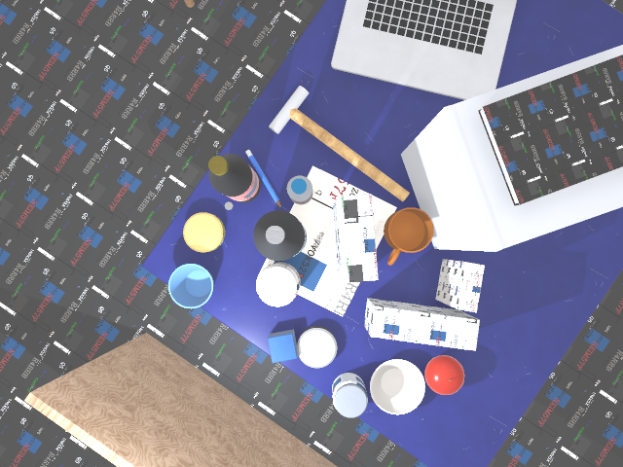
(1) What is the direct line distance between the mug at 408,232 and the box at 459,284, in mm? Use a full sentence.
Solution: Going straight from the mug at 408,232 to the box at 459,284 covers 205 mm.
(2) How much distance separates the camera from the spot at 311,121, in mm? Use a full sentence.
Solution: The spot at 311,121 is at a depth of 1139 mm.
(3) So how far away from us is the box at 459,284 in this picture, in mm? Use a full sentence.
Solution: Judging by eye, the box at 459,284 is 982 mm from the camera.
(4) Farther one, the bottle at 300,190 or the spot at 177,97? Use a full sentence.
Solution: Of the two, the bottle at 300,190 and the spot at 177,97, the farther is the spot at 177,97.
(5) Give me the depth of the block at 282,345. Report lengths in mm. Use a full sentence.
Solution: The range from the camera to the block at 282,345 is 1100 mm.
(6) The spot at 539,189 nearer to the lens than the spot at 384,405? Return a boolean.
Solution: true
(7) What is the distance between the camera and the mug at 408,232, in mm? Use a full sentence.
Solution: From the viewpoint of this photo, the mug at 408,232 is 1150 mm away.
